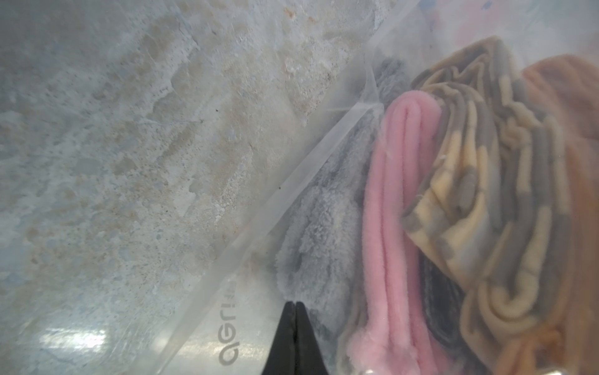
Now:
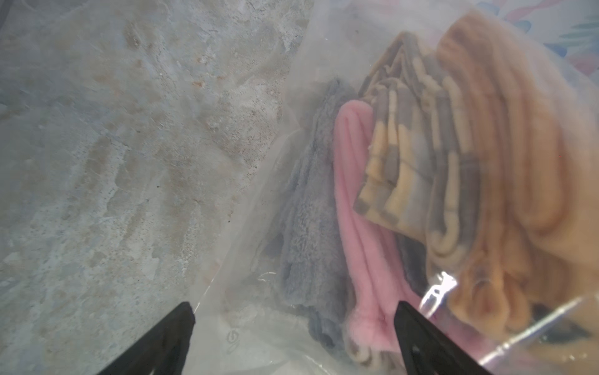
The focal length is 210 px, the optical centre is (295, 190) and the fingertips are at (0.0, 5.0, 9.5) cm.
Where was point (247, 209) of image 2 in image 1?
[295, 179]
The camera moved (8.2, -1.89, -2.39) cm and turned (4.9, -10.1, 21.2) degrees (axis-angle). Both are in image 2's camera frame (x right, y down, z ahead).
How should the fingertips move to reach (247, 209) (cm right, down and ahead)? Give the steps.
In image 1: (295, 179)
Lens distortion: small
With the camera's turn undone = (295, 179) rotated by (-4.9, 10.1, -21.2) degrees = (331, 190)
Parallax in x = 331 - 247 = 84 px
Pixels from centre = 331 - 295 = 36 px
Depth = (focal length * move right - pixels from centre * move ahead) / parallax = (210 * 8.2 - 36 * (-2.39)) / 84 = (1722 - (-86.04)) / 84 = 1808.04 / 84 = 21.5 cm
Right of the camera = (x - centre x) * depth / focal length = (247 - 295) * 21.5 / 210 = -4.9 cm
Down from the camera = (y - centre y) * depth / focal length = (209 - 190) * 21.5 / 210 = 1.9 cm
Offset = (right, down, depth) - fingertips = (-4.9, 1.9, 21.5) - (0.0, 5.0, 9.5) = (-4.9, -3.1, 12.0) cm
Is that point where the fingertips would close? no
